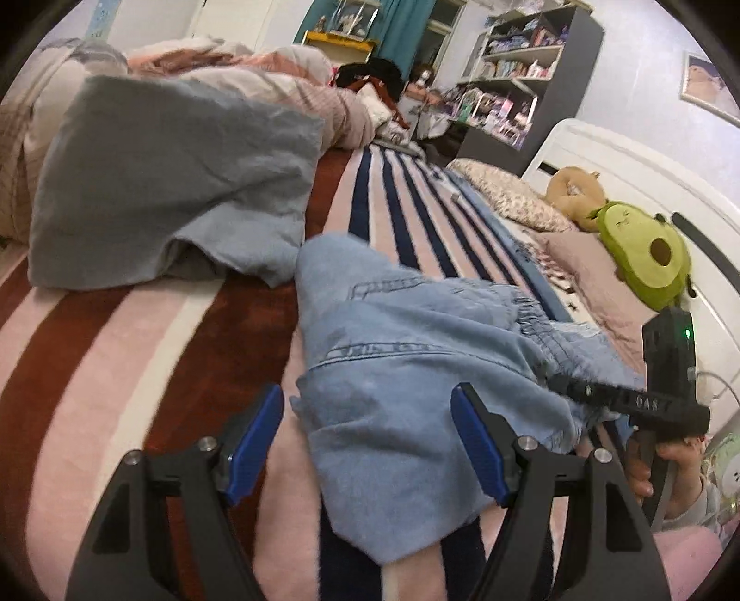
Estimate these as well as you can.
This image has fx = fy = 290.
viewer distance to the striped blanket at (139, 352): 14.8 cm
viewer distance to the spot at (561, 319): 41.9 cm
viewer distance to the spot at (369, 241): 38.0 cm
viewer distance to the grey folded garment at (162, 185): 17.8 cm
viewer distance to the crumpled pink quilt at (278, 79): 41.7 cm
